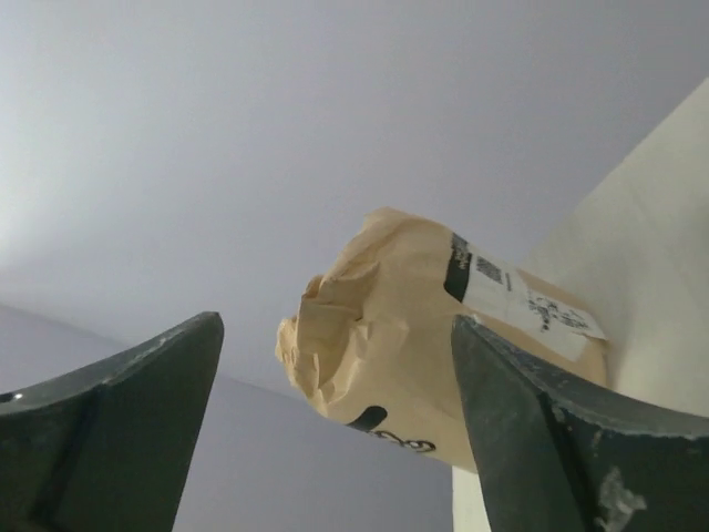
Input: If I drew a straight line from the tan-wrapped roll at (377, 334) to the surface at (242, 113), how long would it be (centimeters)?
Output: 29.5
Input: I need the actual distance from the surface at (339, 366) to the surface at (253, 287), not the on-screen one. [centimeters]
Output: 37.1
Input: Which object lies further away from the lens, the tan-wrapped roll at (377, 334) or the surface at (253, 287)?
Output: surface at (253, 287)
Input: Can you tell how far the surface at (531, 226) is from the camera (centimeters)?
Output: 42.2
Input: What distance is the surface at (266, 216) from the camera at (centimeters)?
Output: 45.9
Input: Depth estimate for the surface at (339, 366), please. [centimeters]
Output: 18.0
